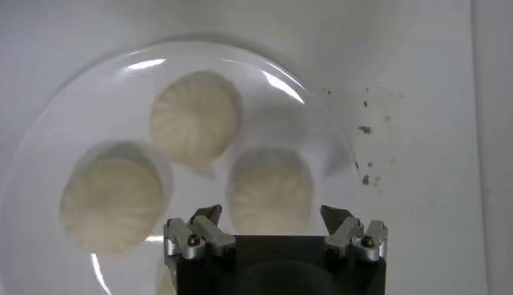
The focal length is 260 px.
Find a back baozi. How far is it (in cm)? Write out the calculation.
Pixel: (269, 188)
Opposite edges: (228, 191), (313, 191)
Size in pixels = 313 - 228 = 85 px
Physical size: about 8.7 cm
Depth = focal length * physical size / size in pixels = 260 * 8.7 / 85 = 26.6 cm
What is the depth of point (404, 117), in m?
0.299
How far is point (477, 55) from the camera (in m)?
0.320
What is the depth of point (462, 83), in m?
0.315
